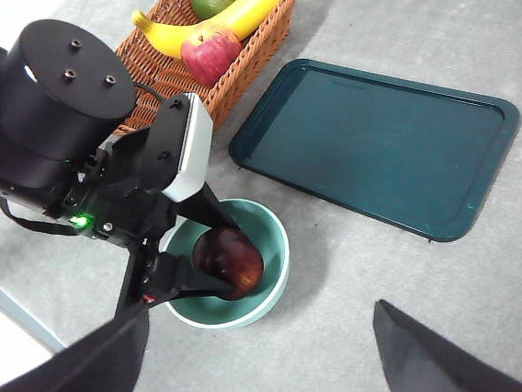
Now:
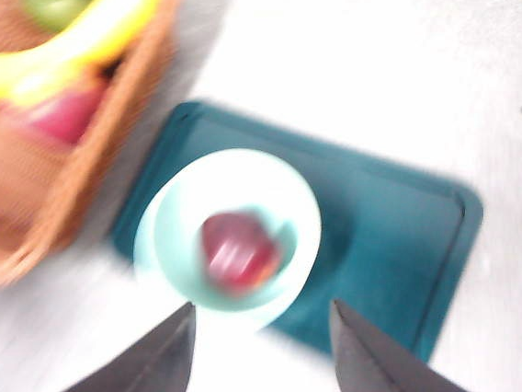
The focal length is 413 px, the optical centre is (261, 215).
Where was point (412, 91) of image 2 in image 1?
[466, 48]
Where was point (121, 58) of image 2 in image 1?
[253, 30]
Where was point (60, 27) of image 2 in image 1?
[214, 13]
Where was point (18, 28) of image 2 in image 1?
[184, 16]
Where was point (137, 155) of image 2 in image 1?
[255, 96]
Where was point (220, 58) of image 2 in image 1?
[321, 36]
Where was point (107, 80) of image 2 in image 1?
[242, 43]
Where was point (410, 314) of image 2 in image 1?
[459, 186]
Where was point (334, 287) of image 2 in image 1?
[399, 171]
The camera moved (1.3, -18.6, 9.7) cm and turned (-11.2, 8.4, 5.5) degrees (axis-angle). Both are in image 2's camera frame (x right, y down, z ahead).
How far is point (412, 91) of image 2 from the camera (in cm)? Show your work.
In image 1: (466, 48)
Lens distortion: small
Corrected for the turn = (466, 48) rotated by (11.2, -8.4, -5.5) degrees = (391, -59)
Shift in y = -59 - 91 = -150 px
Pixels from centre = -59 - 215 = -274 px
Depth = (focal length × move down - pixels from centre × move ahead) / shift = (413 × (-18.6) - (-274) × 9.7) / (-150) = (-7681.8 - (-2657.8)) / (-150) = -5024 / (-150) = 33.5 cm
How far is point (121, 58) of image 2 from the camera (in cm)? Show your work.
In image 1: (253, 30)
Lens distortion: small
Corrected for the turn = (253, 30) rotated by (11.2, -8.4, -5.5) degrees = (162, -77)
Shift in y = -77 - 58 = -135 px
Pixels from centre = -77 - 215 = -292 px
Depth = (focal length × move down - pixels from centre × move ahead) / shift = (413 × (-18.6) - (-292) × 9.7) / (-135) = (-7681.8 - (-2832.4)) / (-135) = -4849.4 / (-135) = 35.9 cm
